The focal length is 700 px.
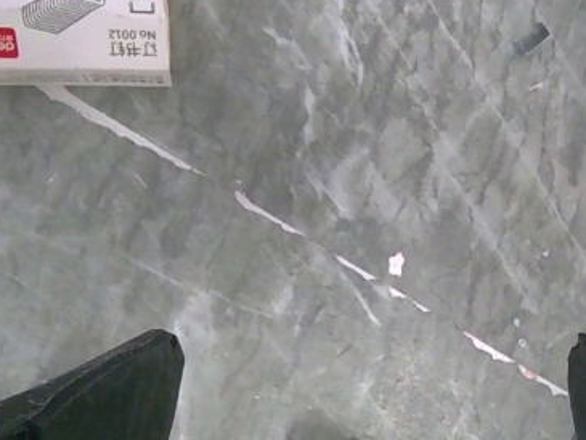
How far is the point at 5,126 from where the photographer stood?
235 millimetres

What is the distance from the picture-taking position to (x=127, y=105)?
0.785 ft

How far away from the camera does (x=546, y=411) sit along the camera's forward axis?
26.2 centimetres

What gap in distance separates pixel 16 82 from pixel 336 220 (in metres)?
0.11

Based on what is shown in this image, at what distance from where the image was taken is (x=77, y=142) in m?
0.24

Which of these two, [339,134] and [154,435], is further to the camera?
[339,134]

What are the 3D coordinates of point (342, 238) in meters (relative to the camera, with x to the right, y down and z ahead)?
(0.019, 0.007, 0.250)

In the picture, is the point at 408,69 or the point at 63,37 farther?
the point at 408,69

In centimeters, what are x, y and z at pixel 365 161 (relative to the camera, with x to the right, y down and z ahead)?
(2.7, -2.1, 24.9)

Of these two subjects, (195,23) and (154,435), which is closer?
(154,435)

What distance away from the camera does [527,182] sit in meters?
0.26

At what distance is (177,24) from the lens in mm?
240

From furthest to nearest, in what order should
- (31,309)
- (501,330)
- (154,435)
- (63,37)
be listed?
1. (501,330)
2. (31,309)
3. (63,37)
4. (154,435)

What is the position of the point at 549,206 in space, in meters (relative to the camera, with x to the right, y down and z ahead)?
(0.100, -0.005, 0.258)

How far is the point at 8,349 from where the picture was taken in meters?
0.24

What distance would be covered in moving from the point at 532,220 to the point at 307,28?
0.11 metres

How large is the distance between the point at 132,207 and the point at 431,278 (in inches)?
4.23

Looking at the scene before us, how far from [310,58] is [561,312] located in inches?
5.36

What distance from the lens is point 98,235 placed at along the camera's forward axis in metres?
0.24

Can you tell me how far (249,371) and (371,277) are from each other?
0.06 metres

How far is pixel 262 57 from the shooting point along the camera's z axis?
243 millimetres

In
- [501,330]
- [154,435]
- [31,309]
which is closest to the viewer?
[154,435]

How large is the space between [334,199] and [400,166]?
1.07 inches
